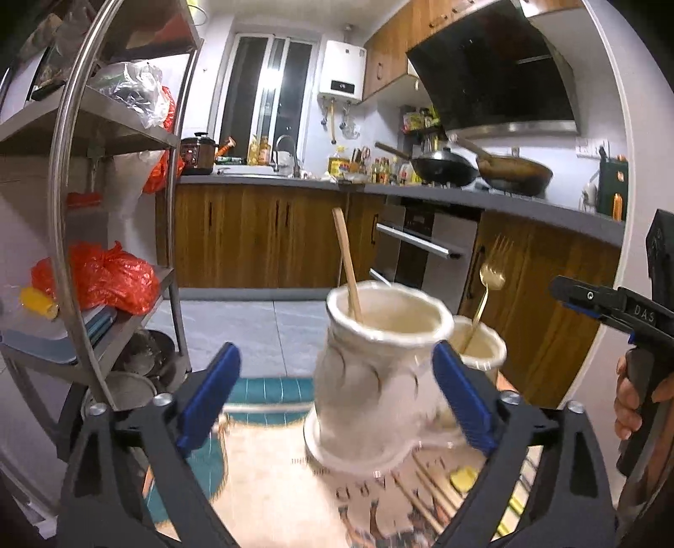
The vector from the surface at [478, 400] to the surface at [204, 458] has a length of 23 cm.
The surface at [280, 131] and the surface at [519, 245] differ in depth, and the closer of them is the surface at [519, 245].
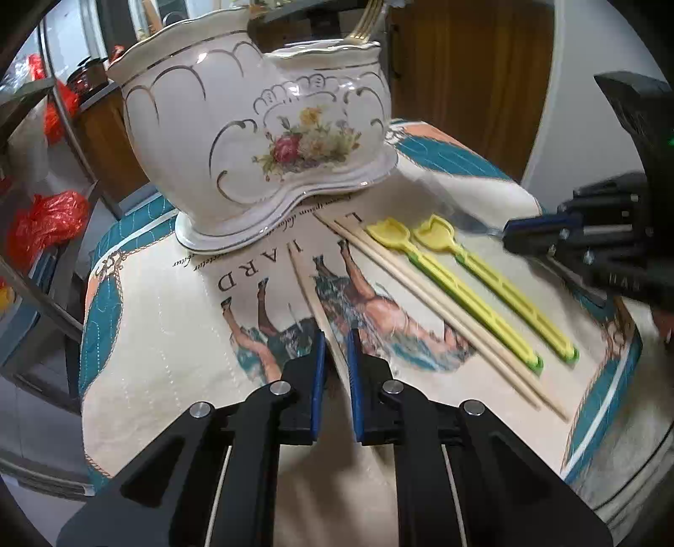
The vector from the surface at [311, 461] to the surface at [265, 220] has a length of 14 cm.
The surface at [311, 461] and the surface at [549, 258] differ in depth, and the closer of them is the surface at [311, 461].
